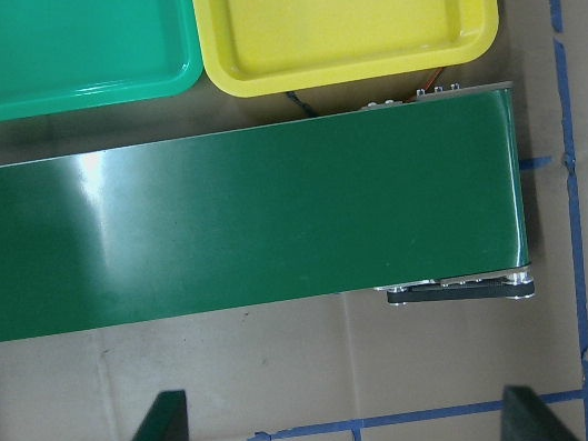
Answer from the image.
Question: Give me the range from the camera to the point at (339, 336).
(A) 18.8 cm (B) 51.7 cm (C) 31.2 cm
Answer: (B)

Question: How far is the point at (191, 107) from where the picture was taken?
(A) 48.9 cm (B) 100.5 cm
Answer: (A)

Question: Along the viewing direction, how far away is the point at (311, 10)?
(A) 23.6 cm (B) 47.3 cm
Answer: (B)

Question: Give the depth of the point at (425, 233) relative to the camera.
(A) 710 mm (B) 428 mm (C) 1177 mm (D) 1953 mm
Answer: (B)

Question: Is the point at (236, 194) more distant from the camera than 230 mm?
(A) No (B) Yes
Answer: (B)

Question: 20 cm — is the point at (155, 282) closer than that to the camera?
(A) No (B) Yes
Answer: (A)

